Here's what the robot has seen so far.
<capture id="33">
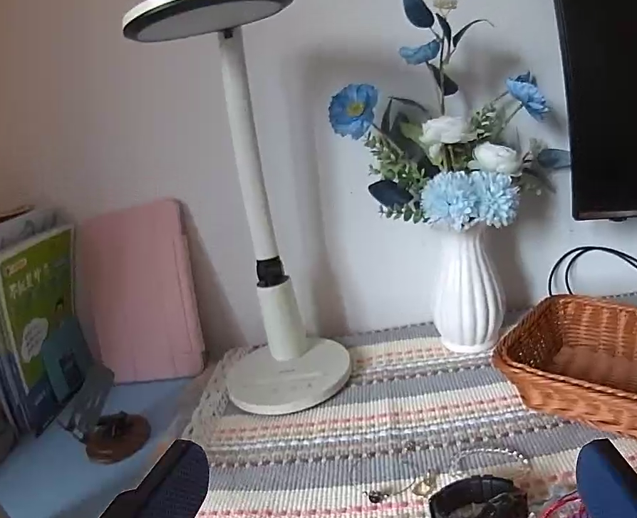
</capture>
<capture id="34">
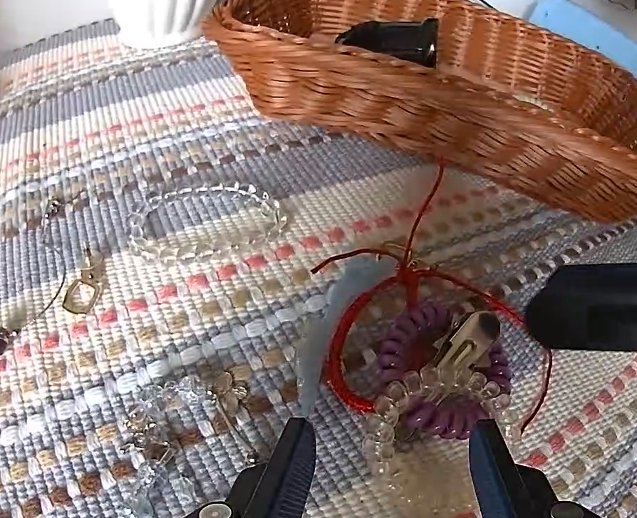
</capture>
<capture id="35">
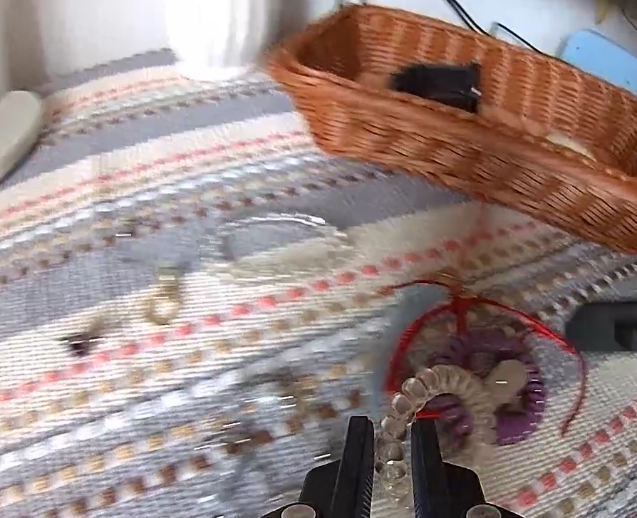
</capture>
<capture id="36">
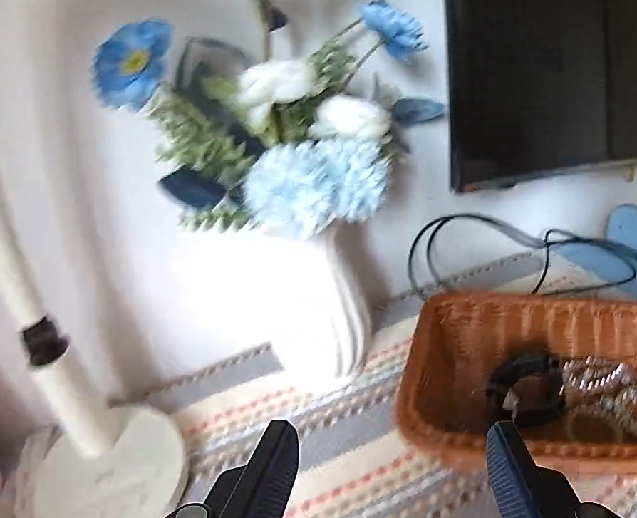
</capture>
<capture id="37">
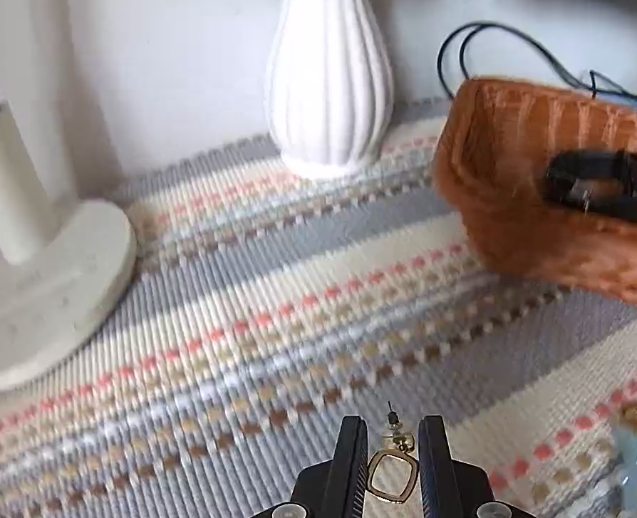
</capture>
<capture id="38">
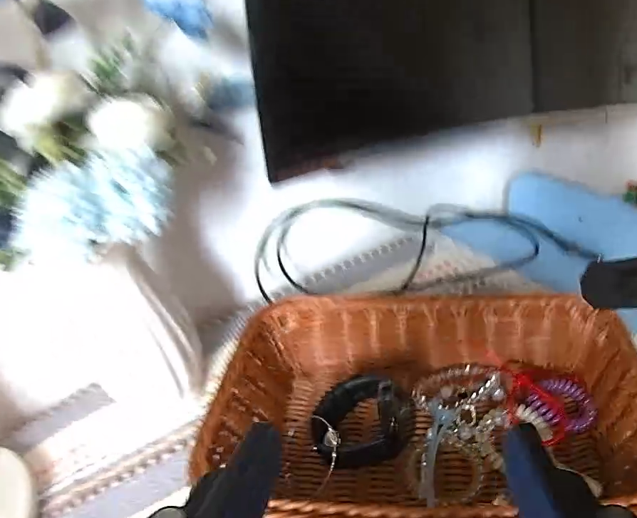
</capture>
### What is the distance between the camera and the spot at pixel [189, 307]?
0.438 meters.

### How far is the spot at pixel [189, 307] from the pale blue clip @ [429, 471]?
0.295 meters.

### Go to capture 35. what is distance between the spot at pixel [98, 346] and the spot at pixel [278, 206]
0.118 meters.

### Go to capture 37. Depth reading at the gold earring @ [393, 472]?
0.154 meters.

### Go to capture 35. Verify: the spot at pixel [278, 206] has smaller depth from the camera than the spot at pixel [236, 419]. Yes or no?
No.

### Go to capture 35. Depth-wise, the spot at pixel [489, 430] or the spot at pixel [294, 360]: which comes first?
The spot at pixel [489, 430].

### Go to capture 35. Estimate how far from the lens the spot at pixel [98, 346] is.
0.169 meters.

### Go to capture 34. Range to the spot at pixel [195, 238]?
0.184 meters.

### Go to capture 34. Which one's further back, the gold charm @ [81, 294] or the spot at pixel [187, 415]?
The gold charm @ [81, 294].

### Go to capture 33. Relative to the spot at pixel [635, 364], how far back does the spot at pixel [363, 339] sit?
0.218 meters.

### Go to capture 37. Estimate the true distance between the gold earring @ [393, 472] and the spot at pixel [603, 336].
0.133 meters.

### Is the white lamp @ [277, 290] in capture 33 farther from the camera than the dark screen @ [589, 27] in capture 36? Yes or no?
Yes.

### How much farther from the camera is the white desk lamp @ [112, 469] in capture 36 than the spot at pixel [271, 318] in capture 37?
0.096 meters.

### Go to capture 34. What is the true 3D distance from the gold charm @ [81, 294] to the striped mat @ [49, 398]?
0.044 meters.

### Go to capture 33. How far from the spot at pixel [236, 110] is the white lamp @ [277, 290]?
0.218 meters.

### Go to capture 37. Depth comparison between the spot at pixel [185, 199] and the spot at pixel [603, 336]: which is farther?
The spot at pixel [185, 199].

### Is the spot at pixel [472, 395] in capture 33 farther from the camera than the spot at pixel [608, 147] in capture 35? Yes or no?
Yes.

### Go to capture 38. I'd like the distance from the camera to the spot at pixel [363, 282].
0.477 meters.

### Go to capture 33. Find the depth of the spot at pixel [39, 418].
0.534 meters.

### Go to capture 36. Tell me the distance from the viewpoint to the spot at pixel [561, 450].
0.222 meters.

